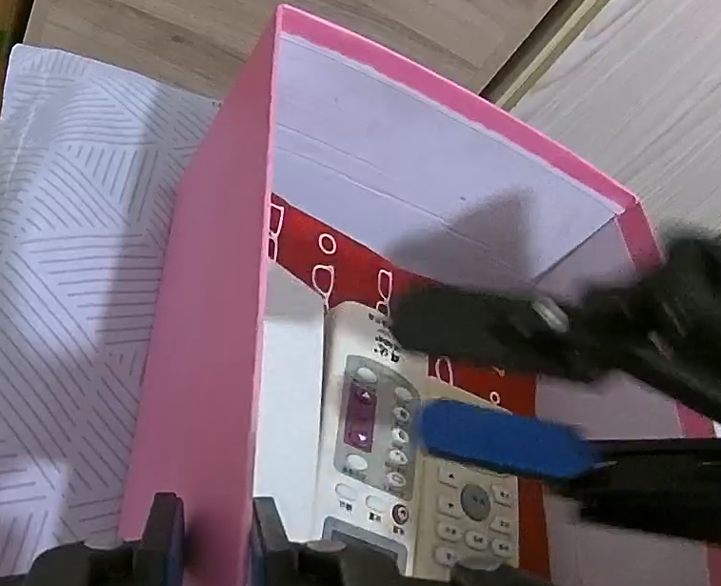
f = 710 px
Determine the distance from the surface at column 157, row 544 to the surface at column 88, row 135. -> About 263 millimeters, straight-line.
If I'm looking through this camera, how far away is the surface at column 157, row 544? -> 103 millimeters or so.
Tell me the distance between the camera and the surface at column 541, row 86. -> The camera is 684 millimeters from the surface at column 541, row 86.
